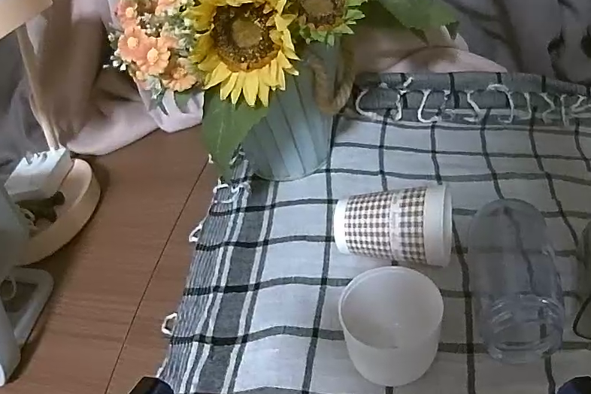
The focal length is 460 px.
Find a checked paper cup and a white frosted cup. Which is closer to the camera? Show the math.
Checked paper cup: at (394, 225), depth ≈ 36.5 cm
White frosted cup: at (392, 324), depth ≈ 30.2 cm
Compare the depths: 30.2 < 36.5
Closer to the camera: white frosted cup
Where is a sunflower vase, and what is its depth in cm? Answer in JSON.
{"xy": [289, 131], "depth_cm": 44.2}
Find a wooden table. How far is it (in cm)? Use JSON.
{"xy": [86, 341], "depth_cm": 36.6}
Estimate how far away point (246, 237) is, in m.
0.44
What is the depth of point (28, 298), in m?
0.39
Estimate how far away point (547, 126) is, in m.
0.54
